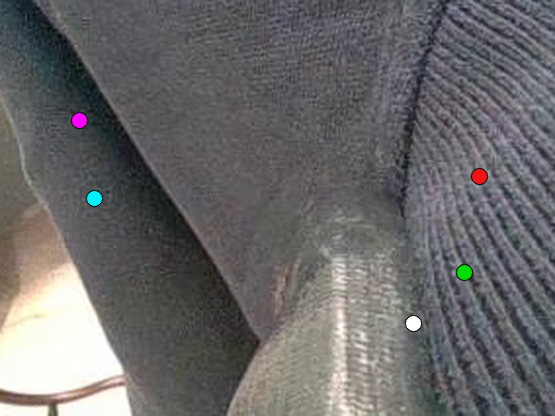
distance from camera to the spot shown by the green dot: 6.1cm
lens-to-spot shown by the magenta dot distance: 14.1cm
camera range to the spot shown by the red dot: 6.5cm
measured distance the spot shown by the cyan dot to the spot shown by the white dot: 9.3cm
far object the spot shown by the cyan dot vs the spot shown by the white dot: the spot shown by the cyan dot
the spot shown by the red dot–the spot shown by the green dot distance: 0.9cm
